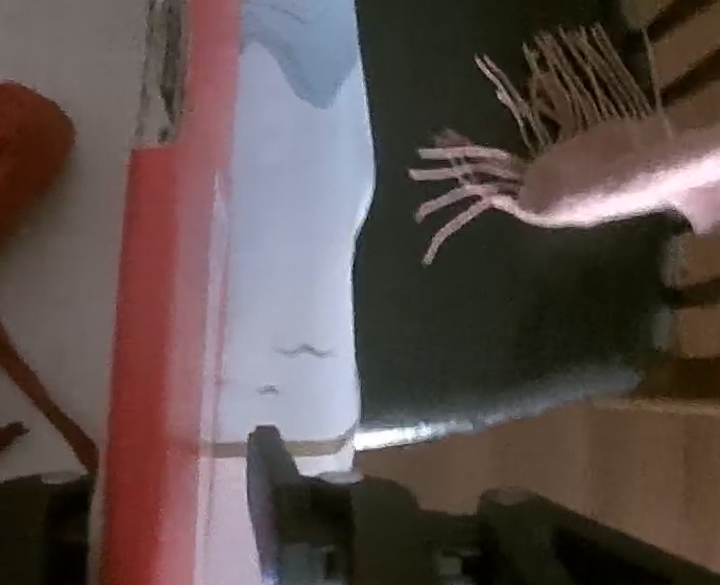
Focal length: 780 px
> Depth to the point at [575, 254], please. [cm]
Roughly 50.9cm.
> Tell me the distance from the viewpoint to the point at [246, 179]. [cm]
Roughly 20.2cm from the viewpoint.
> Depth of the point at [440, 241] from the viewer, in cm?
Somewhere near 49.2cm.
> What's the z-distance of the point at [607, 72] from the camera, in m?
Maybe 0.530m.
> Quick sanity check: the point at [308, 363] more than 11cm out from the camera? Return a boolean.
true
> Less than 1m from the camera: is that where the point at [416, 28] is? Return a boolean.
true
